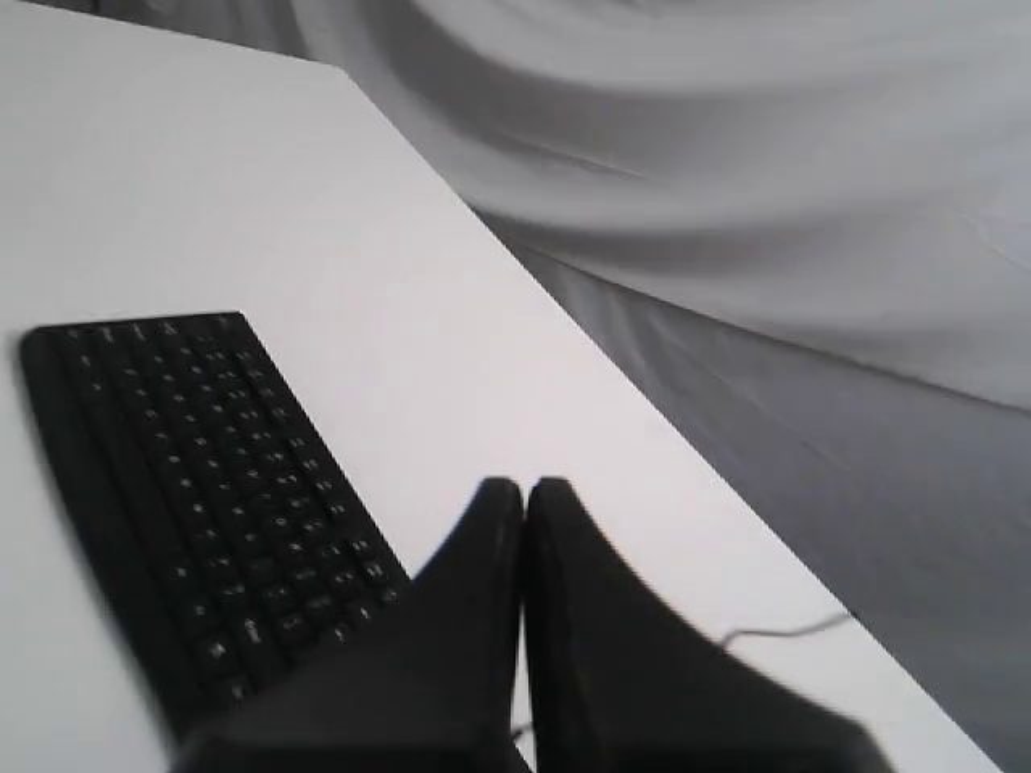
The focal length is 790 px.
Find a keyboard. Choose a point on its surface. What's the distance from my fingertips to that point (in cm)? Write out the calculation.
Where the fingertips would meet: pixel (524, 577), depth ~ 12.0 cm
Keyboard: pixel (194, 482), depth ~ 45.3 cm
Forward = object depth - fingertip depth = 45.3 - 12.0 = 33.3 cm
Right of the fingertips ~ -18.3 cm
Down from the fingertips ~ 3.9 cm
Distance = sqrt(forward**2 + right**2 + down**2) = sqrt(33.3**2 + (-18.3)**2 + 3.9**2) = 38.2 cm
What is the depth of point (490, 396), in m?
0.679
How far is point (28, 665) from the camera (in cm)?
36.0
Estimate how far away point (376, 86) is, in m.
1.590
